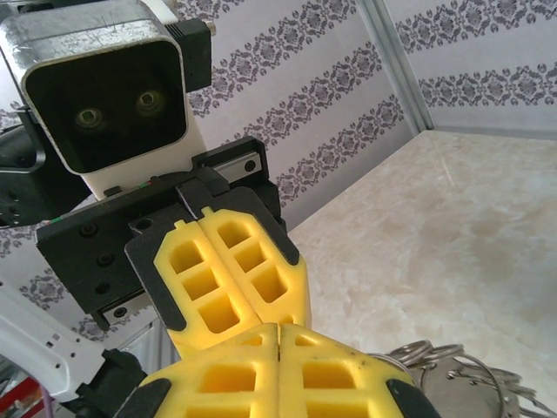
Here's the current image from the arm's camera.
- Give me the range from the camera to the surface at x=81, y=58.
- 9 centimeters
